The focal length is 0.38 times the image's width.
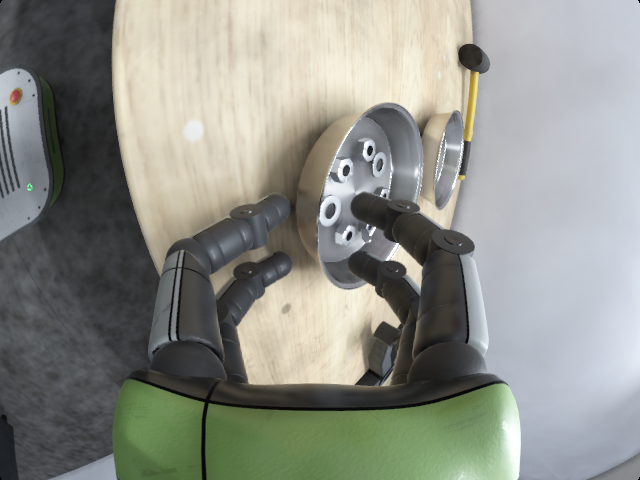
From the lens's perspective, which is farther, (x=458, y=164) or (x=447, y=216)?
(x=447, y=216)

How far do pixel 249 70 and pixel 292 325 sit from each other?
0.211 meters

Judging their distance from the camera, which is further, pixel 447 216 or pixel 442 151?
pixel 447 216

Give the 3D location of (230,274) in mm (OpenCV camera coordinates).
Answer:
(-58, 23, 148)

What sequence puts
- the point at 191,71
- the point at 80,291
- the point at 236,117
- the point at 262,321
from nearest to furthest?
1. the point at 191,71
2. the point at 236,117
3. the point at 262,321
4. the point at 80,291

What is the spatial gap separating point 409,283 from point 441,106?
0.348 meters

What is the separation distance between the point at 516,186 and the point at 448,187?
32.7 cm

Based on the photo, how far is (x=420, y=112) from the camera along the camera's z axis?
26.5cm

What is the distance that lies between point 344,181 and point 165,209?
0.381 feet

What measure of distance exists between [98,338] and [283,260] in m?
1.242

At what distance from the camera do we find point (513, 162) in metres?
0.455

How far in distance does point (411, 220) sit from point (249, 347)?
169 mm

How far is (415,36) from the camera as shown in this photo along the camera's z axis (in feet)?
0.653

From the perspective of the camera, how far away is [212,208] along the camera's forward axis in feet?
0.405

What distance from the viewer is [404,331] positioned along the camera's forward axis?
94mm

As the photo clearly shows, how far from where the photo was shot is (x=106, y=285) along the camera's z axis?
2.337ft

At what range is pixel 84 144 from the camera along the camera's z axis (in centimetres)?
49.7

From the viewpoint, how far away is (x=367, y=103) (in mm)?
185

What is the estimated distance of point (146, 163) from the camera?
0.287 feet

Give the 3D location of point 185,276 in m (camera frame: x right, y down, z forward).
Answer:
(-0.039, 0.011, 0.062)

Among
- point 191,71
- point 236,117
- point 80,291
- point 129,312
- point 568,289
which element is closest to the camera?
point 191,71

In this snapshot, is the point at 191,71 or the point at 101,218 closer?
the point at 191,71

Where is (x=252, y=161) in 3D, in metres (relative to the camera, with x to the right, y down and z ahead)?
(-0.039, -0.046, 0.131)
